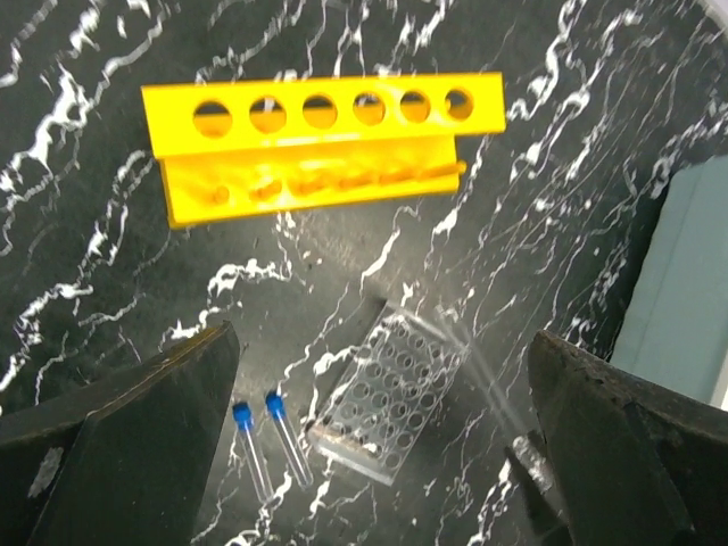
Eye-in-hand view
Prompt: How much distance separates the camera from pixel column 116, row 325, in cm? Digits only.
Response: 36.6

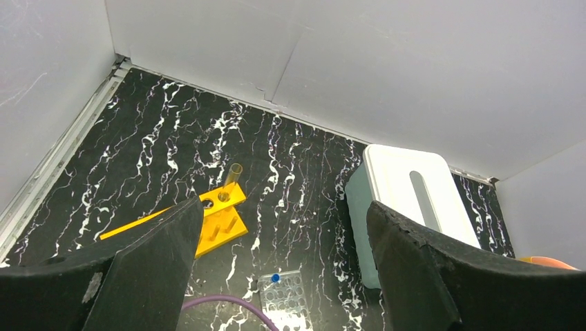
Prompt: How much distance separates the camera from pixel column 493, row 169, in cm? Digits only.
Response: 92.2

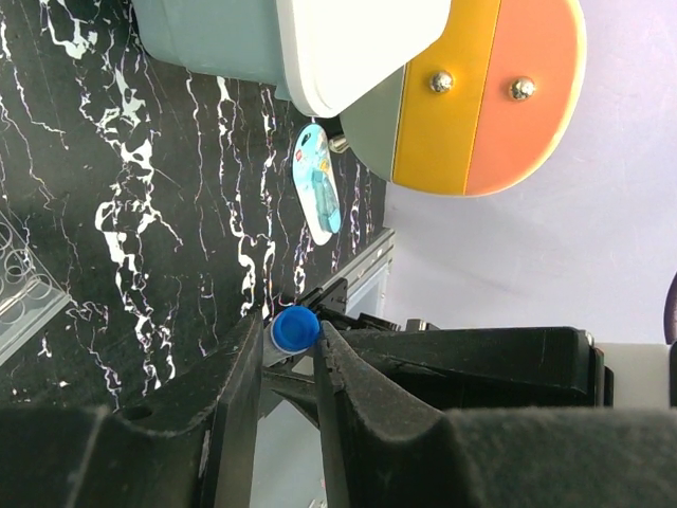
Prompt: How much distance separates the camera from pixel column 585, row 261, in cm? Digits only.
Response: 73.1

